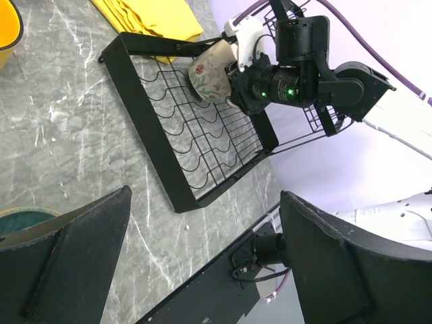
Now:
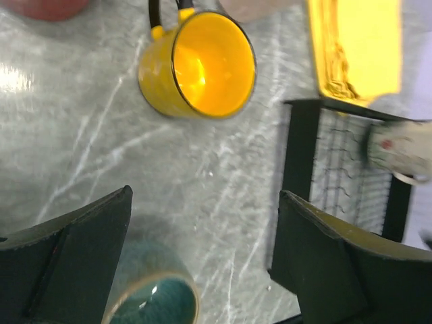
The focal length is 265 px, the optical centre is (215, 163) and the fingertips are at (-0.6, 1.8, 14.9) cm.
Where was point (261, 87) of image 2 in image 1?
[66, 52]
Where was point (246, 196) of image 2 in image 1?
[109, 151]
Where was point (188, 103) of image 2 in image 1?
out of view
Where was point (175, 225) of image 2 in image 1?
[37, 198]
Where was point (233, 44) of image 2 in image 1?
out of view
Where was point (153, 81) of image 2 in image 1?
out of view
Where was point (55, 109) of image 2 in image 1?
out of view
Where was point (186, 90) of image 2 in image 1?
out of view
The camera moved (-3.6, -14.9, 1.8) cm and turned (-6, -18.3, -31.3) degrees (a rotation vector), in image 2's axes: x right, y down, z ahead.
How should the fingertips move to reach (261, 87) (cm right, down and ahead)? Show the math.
Same point in image 1: (66, 52)
Lens distortion: small
With the camera's turn undone = (66, 52) rotated by (6, 18.3, 31.3) degrees = (235, -10)
Parallax in y = -10 - 87 = -97 px
Pixels from centre = -10 - 163 = -173 px
Depth = (focal length · move down - pixels from centre · move ahead) / parallax = (265 · (-14.9) - (-173) · 1.8) / (-97) = (-3948.5 - (-311.4)) / (-97) = -3637.1 / (-97) = 37.5 cm
Right of the camera = (x - centre x) · depth / focal length = (261 - 215) · 37.5 / 265 = 6.5 cm
Down from the camera = (y - centre y) · depth / focal length = (87 - 163) · 37.5 / 265 = -10.8 cm
From the fingertips = (right, down, depth) - fingertips = (6.5, -10.8, 37.5) - (-0.6, 1.8, 14.9) = (7.1, -12.6, 22.6) cm
If I closed now, would that point be between the fingertips? no
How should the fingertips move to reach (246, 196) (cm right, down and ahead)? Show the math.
Same point in image 1: (109, 151)
Lens distortion: small
With the camera's turn undone = (109, 151) rotated by (6, 18.3, 31.3) degrees = (221, 97)
Parallax in y = 97 - 196 = -99 px
Pixels from centre = 97 - 163 = -66 px
Depth = (focal length · move down - pixels from centre · move ahead) / parallax = (265 · (-14.9) - (-66) · 1.8) / (-99) = (-3948.5 - (-118.8)) / (-99) = -3829.7 / (-99) = 38.7 cm
Right of the camera = (x - centre x) · depth / focal length = (246 - 215) · 38.7 / 265 = 4.5 cm
Down from the camera = (y - centre y) · depth / focal length = (196 - 163) · 38.7 / 265 = 4.8 cm
From the fingertips = (right, down, depth) - fingertips = (4.5, 4.8, 38.7) - (-0.6, 1.8, 14.9) = (5.1, 3.0, 23.8) cm
If I closed now, would that point be between the fingertips? no
